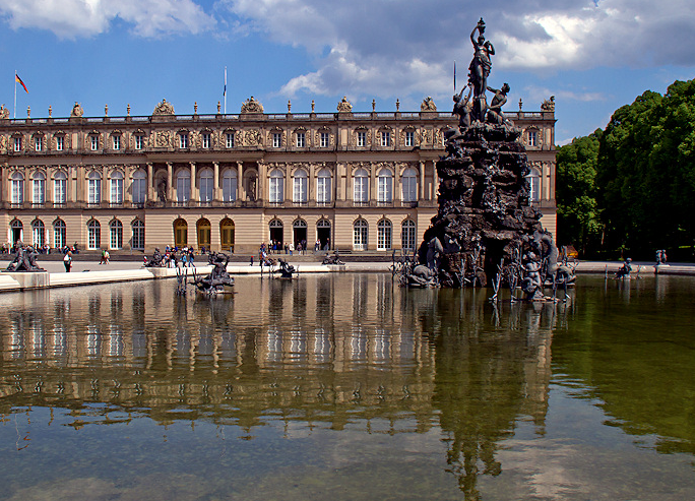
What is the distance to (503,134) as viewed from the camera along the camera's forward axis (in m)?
31.7

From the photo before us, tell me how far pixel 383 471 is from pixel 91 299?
18910 millimetres

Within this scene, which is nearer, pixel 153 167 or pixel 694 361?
pixel 694 361

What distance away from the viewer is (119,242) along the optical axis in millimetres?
76639

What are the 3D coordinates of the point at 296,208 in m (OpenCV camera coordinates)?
(-6.22, -5.04, 75.91)

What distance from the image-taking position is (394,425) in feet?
24.9

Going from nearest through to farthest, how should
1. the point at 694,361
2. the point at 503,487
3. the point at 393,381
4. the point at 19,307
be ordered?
the point at 503,487, the point at 393,381, the point at 694,361, the point at 19,307

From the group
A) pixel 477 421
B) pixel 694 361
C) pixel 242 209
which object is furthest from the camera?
pixel 242 209

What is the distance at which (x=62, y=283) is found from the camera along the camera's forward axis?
1117 inches

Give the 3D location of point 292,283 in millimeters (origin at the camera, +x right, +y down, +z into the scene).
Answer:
(-2909, 1686, 32972)

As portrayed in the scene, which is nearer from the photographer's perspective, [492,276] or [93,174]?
[492,276]

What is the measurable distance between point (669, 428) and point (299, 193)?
6993 cm

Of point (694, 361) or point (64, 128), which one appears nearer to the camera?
point (694, 361)

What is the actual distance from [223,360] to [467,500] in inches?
249

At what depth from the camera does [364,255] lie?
6481cm

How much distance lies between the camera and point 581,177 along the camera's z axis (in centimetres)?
7924

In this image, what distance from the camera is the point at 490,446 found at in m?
6.97

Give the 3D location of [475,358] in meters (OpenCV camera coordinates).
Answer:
(2.26, 1.91, 11.62)

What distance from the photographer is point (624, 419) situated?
8198 mm

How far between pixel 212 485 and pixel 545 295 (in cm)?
1904

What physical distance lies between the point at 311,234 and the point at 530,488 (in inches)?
2781

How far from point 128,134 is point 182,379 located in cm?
7197

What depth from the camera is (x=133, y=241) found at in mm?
76291
